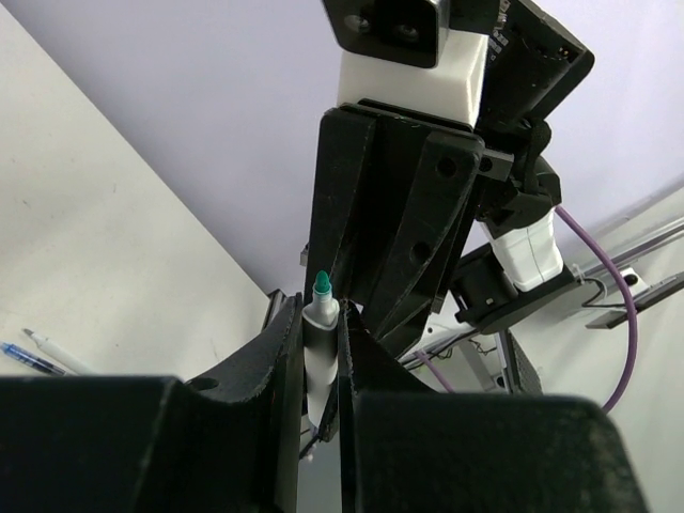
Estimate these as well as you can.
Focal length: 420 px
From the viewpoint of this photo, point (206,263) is 0.72m away.
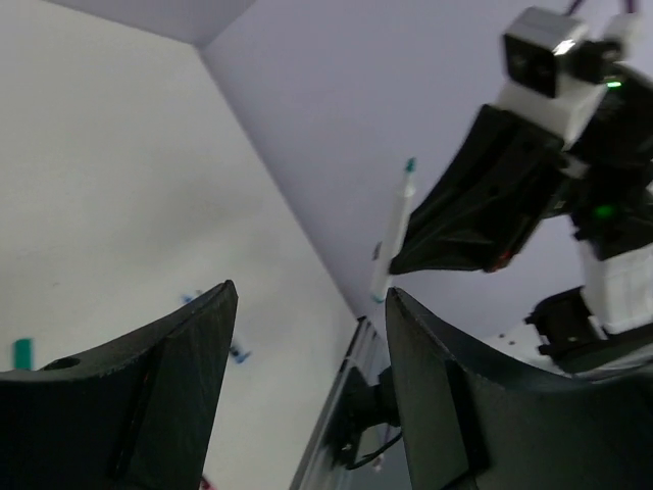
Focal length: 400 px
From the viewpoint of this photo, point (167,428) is 0.09m away.
